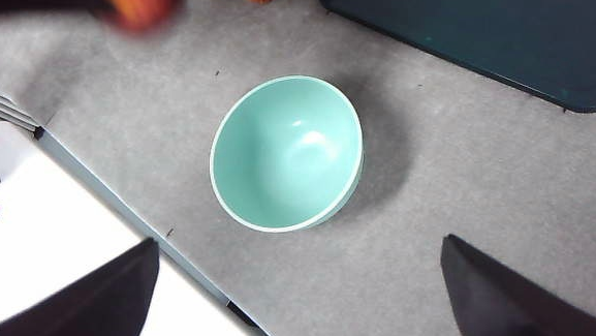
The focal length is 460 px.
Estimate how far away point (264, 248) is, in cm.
37.6
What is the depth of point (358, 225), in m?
0.354
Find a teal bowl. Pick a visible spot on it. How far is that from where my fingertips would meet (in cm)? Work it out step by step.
Where the fingertips would meet: pixel (304, 251), depth ≈ 12.3 cm
Teal bowl: pixel (286, 158), depth ≈ 39.3 cm
Forward = object depth - fingertip depth = 39.3 - 12.3 = 27.0 cm
Right of the fingertips ≈ -1.3 cm
Down from the fingertips ≈ -1.3 cm
Distance = sqrt(forward^2 + right^2 + down^2) = sqrt(27.0^2 + (-1.3)^2 + (-1.3)^2) = 27.1 cm
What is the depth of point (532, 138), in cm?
33.0
